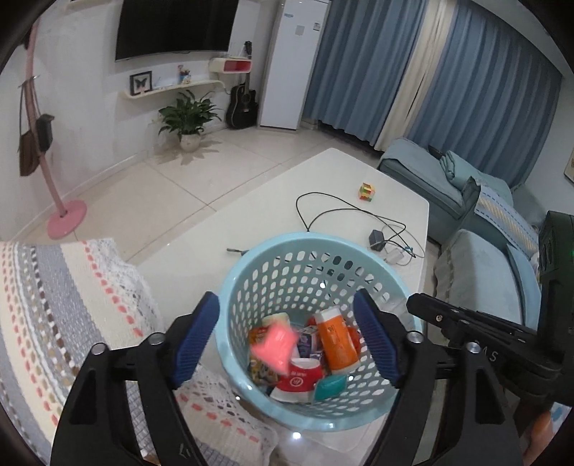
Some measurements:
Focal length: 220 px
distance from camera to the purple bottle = Not in this picture
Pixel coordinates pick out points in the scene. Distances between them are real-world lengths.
distance from the spot at (x=457, y=143) to the spot at (x=185, y=218) = 2563 mm
orange bottle position in the image = (x=337, y=340)
the blue basket seen at (x=312, y=258) depth value = 341 mm
far object the spot at (x=289, y=174) vs the spot at (x=176, y=107) = The spot at (x=176, y=107)
